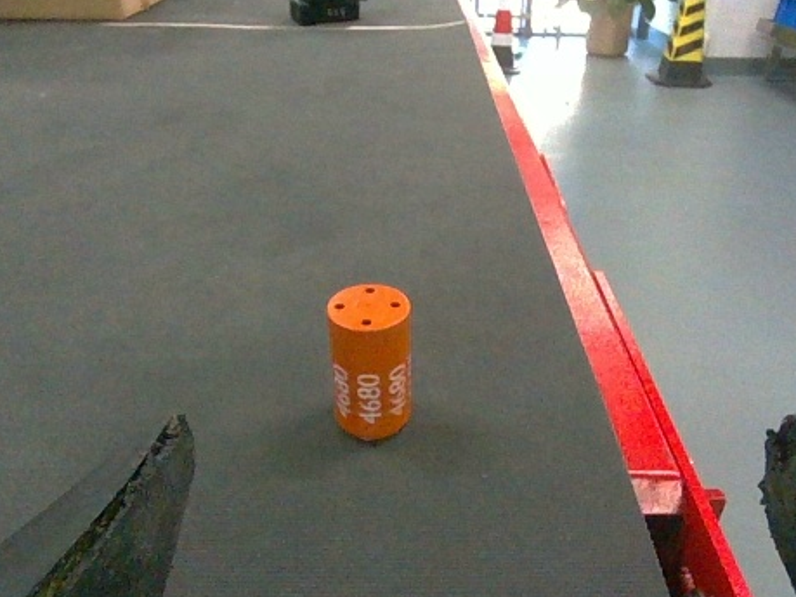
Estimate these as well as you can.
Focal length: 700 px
1. Can I get the width of the orange cap (cm)?
4.3
2. What is the longest measurement of the orange cap (cm)?
8.9
